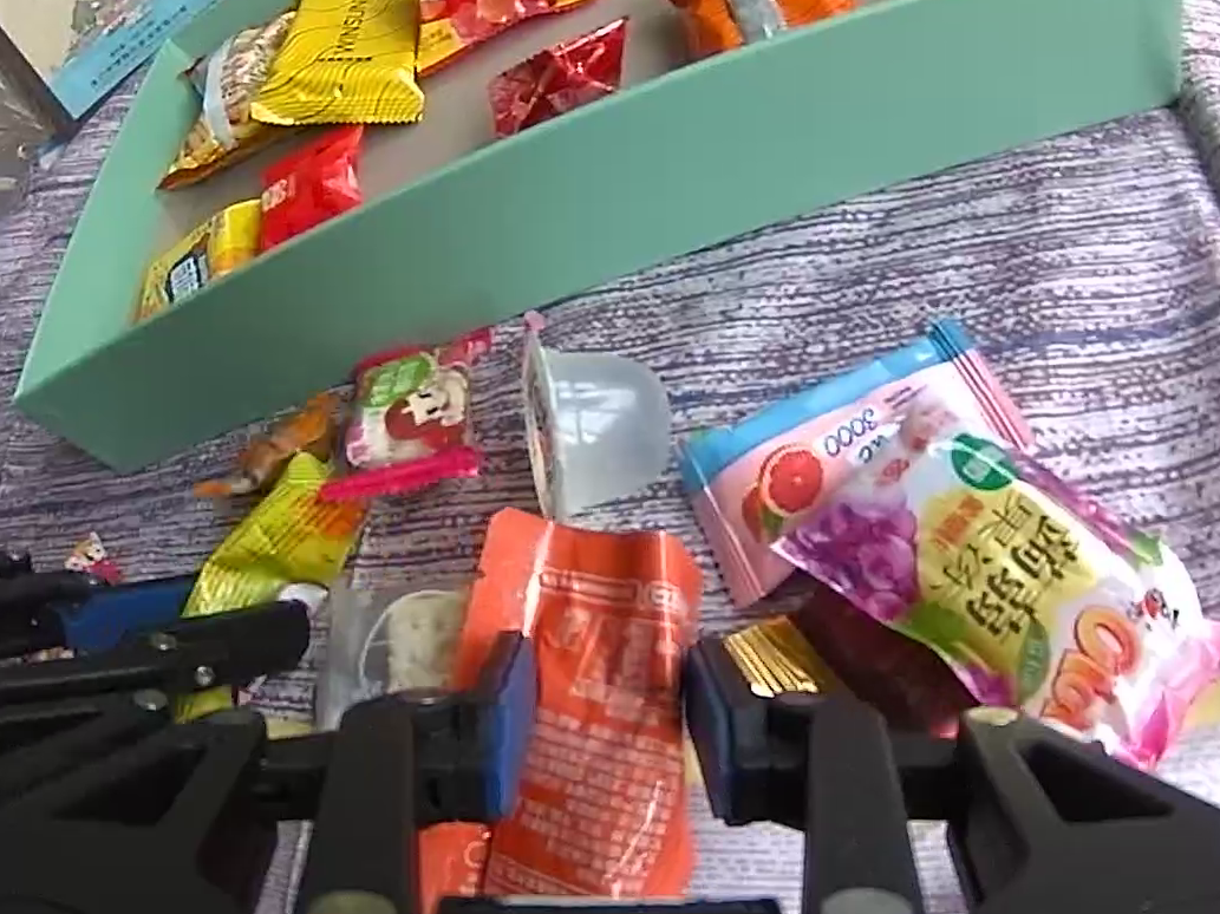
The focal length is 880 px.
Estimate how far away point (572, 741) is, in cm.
13.1
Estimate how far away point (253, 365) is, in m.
0.253
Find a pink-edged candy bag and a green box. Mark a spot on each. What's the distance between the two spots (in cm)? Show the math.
Pink-edged candy bag: pixel (751, 472), depth: about 18.4 cm
Green box: pixel (1067, 36), depth: about 17.8 cm
Offset across the image: about 13.5 cm
Depth offset = 18.4 - 17.8 = 0.6 cm
Total distance = sqrt(offset across the image^2 + depth offset^2) = sqrt(13.5^2 + 0.6^2) = 13.5 cm
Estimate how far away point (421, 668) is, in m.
0.186
